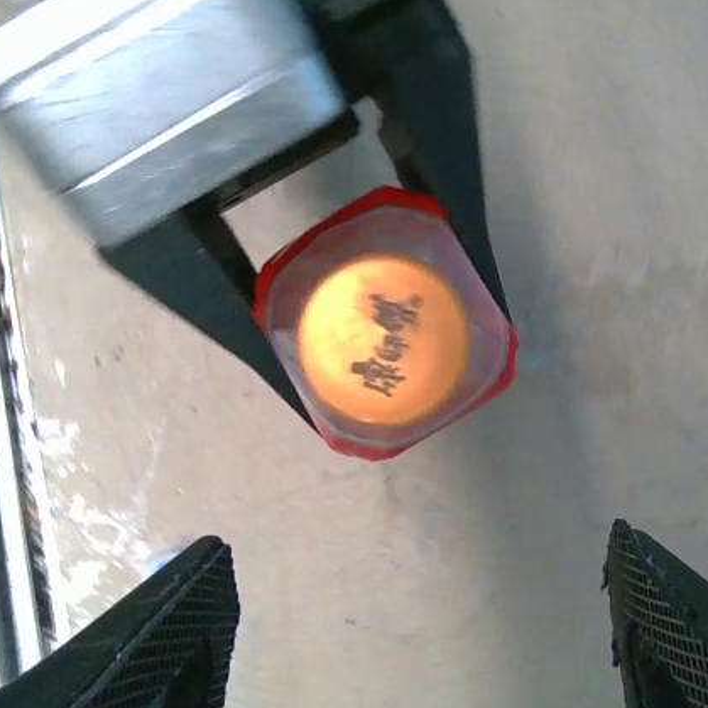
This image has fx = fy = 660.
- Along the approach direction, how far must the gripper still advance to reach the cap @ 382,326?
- 2.5 centimetres
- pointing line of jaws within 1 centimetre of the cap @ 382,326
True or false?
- false
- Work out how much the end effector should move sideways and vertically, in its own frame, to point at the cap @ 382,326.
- 0.6 centimetres left, then 2.6 centimetres up
